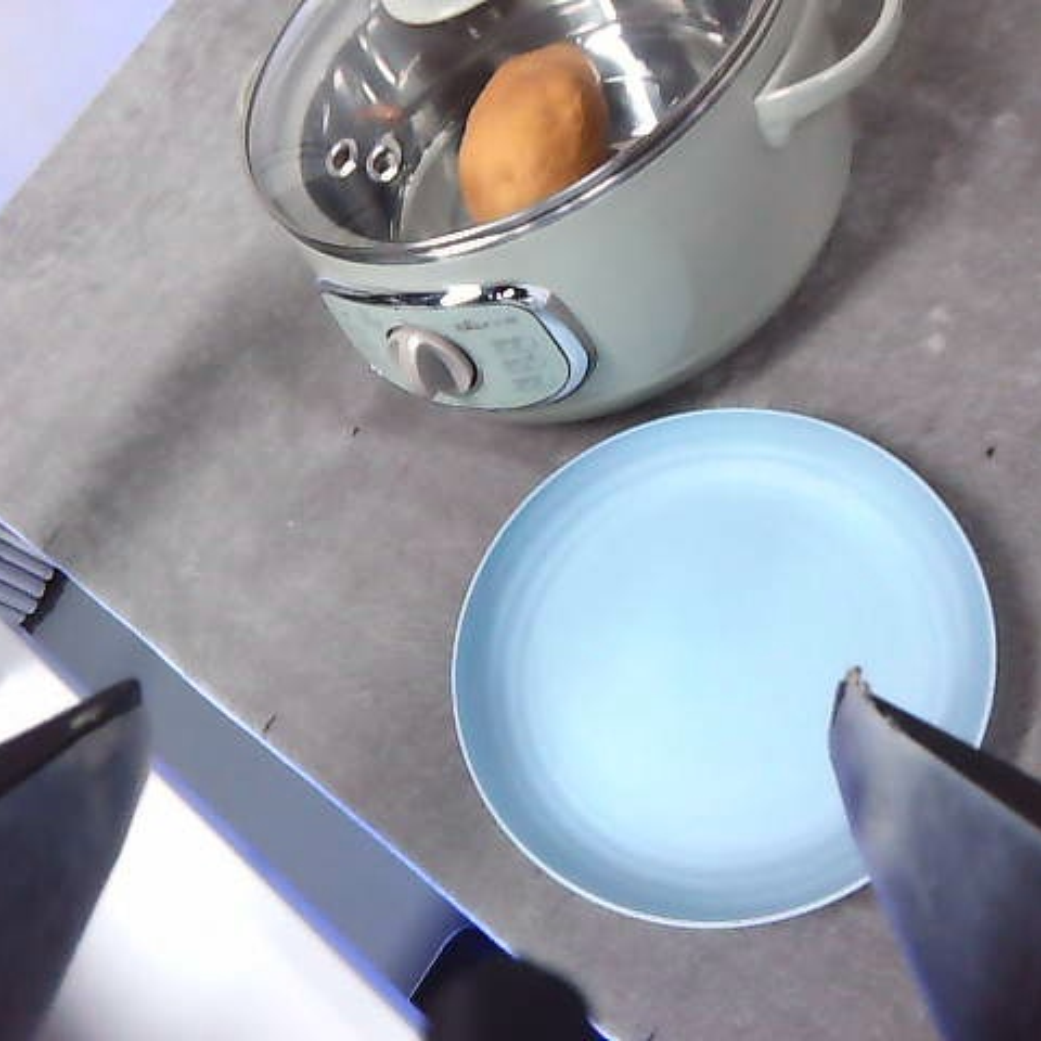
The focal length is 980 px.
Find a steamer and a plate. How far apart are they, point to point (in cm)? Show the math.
Steamer: at (649, 261), depth ≈ 35.8 cm
Plate: at (714, 649), depth ≈ 38.0 cm
Offset in the image plane ≈ 14.8 cm
Depth offset = 38.0 - 35.8 = 2.2 cm
Total distance = sqrt(offset in the image plane^2 + depth offset^2) = sqrt(14.8^2 + 2.2^2) = 15.0 cm
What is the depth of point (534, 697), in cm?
40.4
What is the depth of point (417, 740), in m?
0.423
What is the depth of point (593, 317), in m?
0.372
